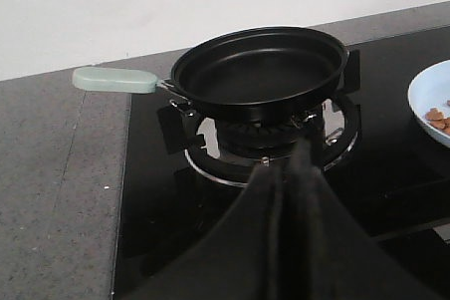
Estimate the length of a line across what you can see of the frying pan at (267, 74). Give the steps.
True size ≈ 21.4 cm
Opposite edges: (73, 75), (339, 75)
Apparent size = 339 - 73 = 266 px
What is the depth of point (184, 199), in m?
0.43
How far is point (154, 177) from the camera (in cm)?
45.9
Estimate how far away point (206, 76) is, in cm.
48.9
